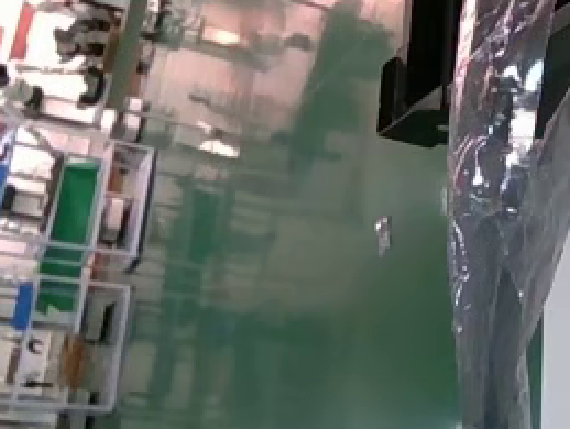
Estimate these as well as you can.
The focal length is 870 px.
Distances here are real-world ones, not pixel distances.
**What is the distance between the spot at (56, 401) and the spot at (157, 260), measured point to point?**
1.17 metres

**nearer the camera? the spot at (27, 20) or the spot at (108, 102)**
the spot at (108, 102)

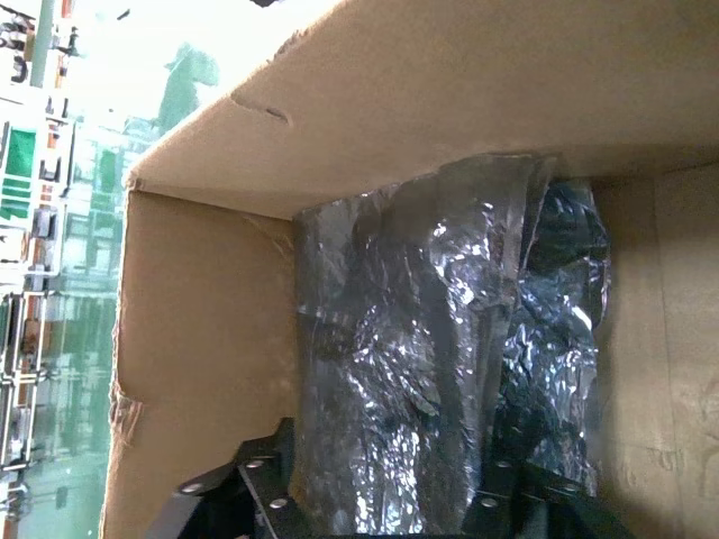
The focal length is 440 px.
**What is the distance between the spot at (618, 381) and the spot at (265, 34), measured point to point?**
0.45 metres

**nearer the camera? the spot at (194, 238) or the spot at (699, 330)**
the spot at (699, 330)

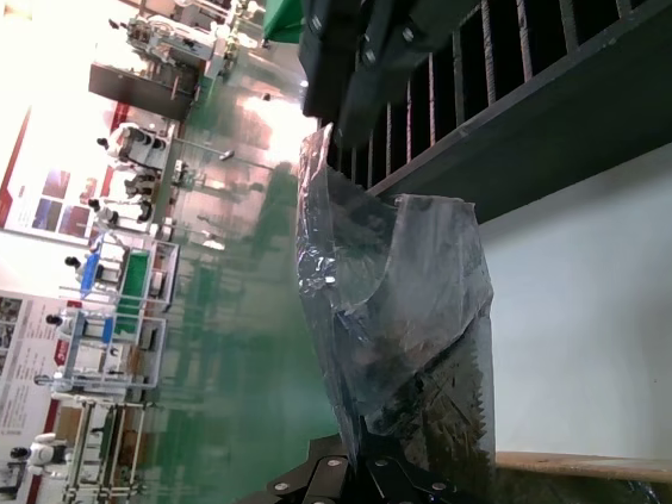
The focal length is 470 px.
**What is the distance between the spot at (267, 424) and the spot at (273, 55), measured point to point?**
3.26 metres

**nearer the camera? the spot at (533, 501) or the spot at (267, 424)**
the spot at (533, 501)

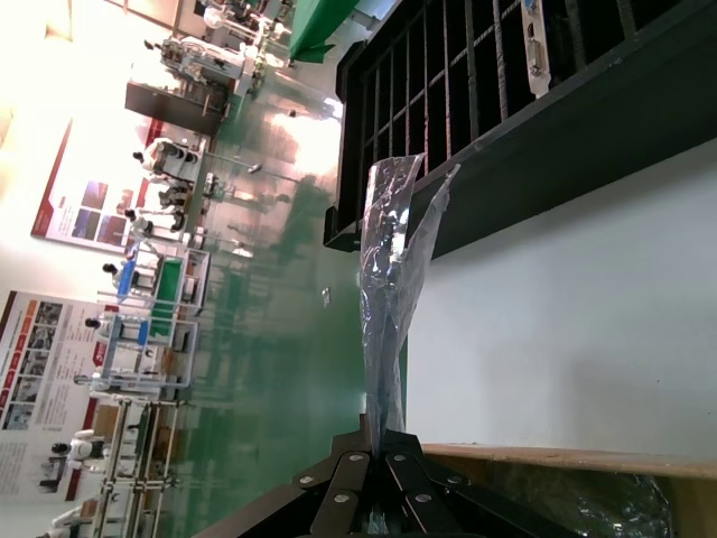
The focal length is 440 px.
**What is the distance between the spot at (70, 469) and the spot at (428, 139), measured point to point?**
7.44 metres

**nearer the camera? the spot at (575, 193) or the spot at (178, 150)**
the spot at (575, 193)

